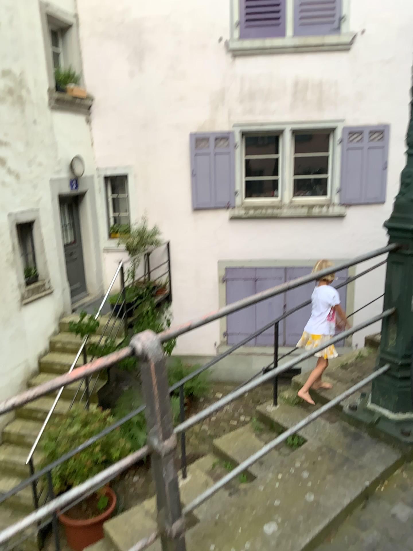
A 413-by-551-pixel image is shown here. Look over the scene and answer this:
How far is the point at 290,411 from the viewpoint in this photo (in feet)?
14.1

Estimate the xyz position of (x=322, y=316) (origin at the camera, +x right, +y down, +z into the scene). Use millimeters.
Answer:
(1047, 386, 4145)

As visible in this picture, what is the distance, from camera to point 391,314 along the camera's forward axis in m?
2.19

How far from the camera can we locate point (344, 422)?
2.40 m

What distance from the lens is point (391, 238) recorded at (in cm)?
211

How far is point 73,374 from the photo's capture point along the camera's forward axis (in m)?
1.26

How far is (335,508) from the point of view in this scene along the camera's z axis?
1.88 metres

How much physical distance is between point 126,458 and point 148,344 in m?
0.49

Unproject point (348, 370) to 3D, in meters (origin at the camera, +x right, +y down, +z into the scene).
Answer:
(1.42, 0.97, 4.59)

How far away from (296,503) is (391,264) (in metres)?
1.14

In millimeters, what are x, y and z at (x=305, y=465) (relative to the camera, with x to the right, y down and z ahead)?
(458, 892, 2133)

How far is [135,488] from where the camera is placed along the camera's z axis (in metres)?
3.88

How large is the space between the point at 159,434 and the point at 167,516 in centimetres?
30

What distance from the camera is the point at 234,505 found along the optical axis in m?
1.95

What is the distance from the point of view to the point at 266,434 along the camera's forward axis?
405cm
